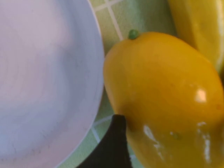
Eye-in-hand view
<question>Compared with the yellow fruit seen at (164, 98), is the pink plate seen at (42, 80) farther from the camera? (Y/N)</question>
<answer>Y</answer>
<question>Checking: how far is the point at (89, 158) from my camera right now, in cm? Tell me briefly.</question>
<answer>From the viewpoint of this photo, the point at (89, 158) is 7.0 cm away.</answer>
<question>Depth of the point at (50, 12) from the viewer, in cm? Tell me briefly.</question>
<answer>From the viewpoint of this photo, the point at (50, 12) is 14.8 cm away.</answer>
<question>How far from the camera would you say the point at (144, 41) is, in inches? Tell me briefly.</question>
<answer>The point at (144, 41) has a depth from the camera of 4.4 in.</answer>
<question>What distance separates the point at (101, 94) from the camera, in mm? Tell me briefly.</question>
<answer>From the viewpoint of this photo, the point at (101, 94) is 155 mm away.</answer>
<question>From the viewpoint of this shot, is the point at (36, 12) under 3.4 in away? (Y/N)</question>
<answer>N</answer>
